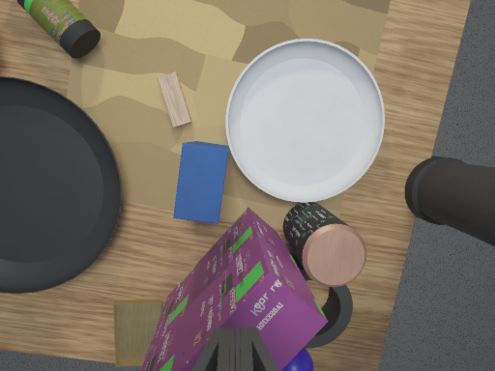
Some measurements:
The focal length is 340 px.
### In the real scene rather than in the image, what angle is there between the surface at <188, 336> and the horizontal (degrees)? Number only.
90

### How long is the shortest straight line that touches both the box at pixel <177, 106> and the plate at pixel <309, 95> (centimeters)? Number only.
4.3

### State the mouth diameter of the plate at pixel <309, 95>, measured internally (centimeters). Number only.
19.0

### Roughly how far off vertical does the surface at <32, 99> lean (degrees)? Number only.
66

